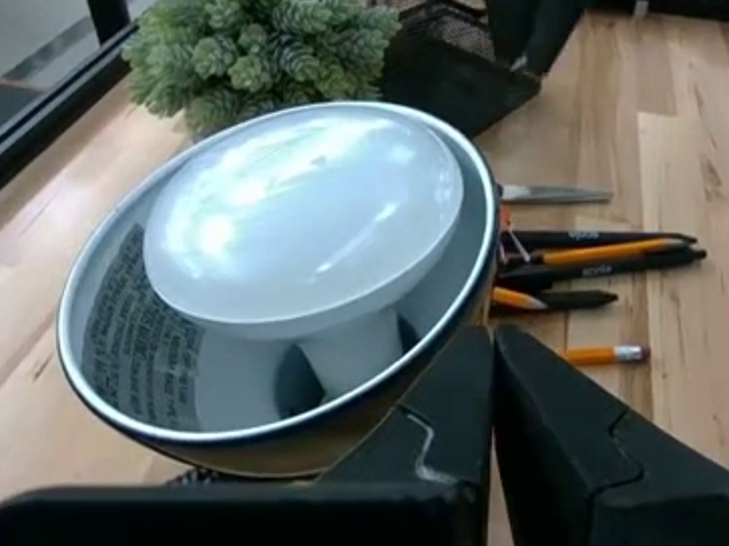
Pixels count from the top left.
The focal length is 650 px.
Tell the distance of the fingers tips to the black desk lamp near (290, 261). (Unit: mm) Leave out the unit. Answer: 77
